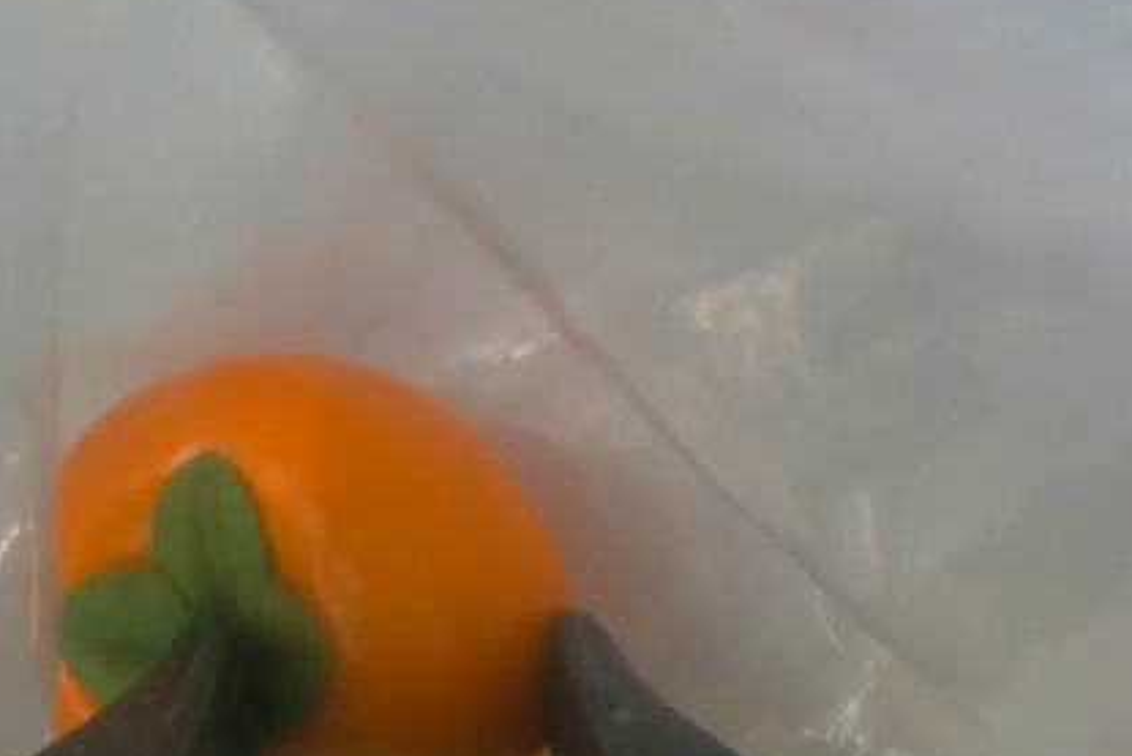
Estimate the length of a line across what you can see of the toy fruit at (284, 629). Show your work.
True size ≈ 6.1 cm
Edges: (62, 627), (547, 633)
Size in the image = sqrt((547 - 62)^2 + (633 - 627)^2) = 485 px
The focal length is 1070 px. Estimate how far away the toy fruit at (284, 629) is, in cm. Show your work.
Distance = focal length * true size / size in the image = 1070 * 6.1 / 485 = 13.5 cm
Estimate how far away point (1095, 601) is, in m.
0.139
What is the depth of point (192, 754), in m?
0.097
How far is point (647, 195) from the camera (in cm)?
17.3
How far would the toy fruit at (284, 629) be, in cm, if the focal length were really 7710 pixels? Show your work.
Distance = focal length * true size / size in the image = 7710 * 6.1 / 485 = 97.0 cm
